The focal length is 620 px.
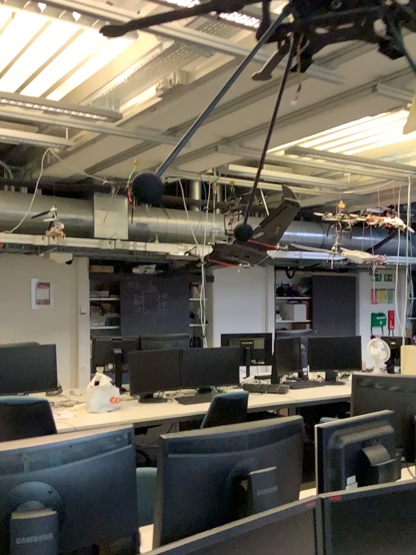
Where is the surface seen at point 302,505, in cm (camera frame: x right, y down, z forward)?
(20, 49, 131)

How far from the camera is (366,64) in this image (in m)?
3.32

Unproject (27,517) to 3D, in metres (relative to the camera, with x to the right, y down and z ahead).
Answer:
(-0.40, 0.54, 1.37)

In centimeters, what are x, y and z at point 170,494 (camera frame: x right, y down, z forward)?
(-10, 59, 167)

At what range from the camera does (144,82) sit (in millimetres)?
4265

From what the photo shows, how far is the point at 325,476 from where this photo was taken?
1971 mm

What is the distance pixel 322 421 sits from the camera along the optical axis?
2.02 metres

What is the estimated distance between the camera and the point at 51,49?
4.04m

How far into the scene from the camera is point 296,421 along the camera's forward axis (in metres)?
2.00

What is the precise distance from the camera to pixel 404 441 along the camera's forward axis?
2337 millimetres

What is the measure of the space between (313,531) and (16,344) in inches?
151

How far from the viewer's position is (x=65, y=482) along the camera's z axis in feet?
4.98

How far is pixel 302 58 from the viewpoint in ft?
4.62
